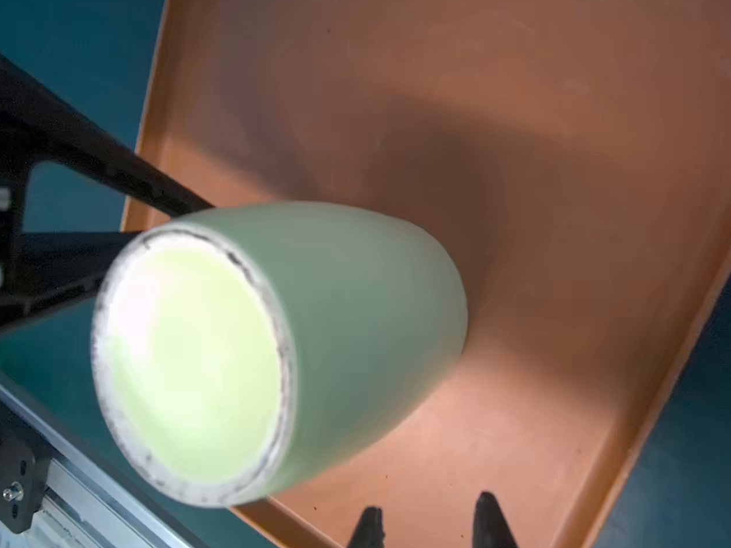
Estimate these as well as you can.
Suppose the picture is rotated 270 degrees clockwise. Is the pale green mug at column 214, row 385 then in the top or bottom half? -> bottom
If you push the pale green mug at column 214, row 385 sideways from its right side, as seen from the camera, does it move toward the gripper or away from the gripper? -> away from the gripper
